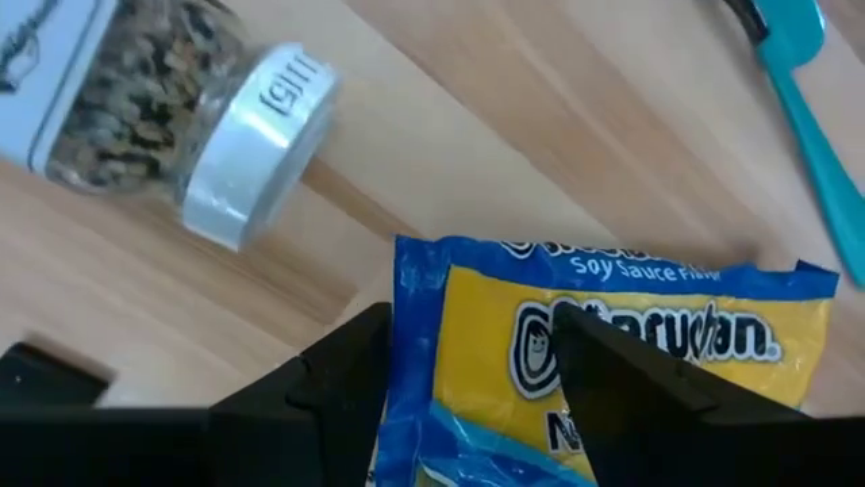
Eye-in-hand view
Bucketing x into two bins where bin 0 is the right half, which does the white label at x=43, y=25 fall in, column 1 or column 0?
column 1
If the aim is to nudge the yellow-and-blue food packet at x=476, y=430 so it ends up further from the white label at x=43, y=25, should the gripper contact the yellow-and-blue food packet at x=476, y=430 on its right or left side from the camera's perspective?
left
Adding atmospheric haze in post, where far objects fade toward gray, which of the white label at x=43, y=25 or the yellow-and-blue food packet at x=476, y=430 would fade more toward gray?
the yellow-and-blue food packet
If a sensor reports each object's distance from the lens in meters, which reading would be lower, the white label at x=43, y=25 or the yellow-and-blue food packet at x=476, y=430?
the white label
